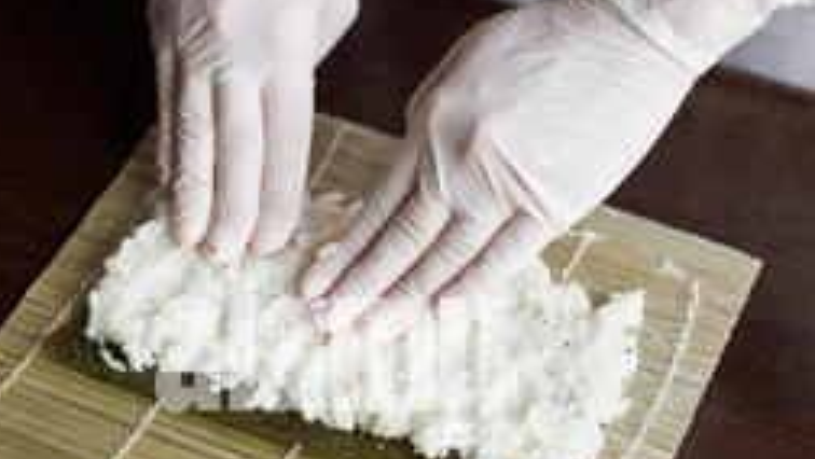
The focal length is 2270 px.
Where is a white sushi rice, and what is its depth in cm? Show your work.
Pixel: (399, 389)
Endpoints: (95, 298), (625, 402)
Apparent size = sqrt((625 - 95)^2 + (402 - 298)^2) = 540 px
Physical size: about 19.3 cm
Depth = focal length * physical size / apparent size = 2270 * 19.3 / 540 = 81.1 cm
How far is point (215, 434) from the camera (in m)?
0.813
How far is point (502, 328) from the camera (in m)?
0.818
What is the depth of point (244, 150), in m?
0.833
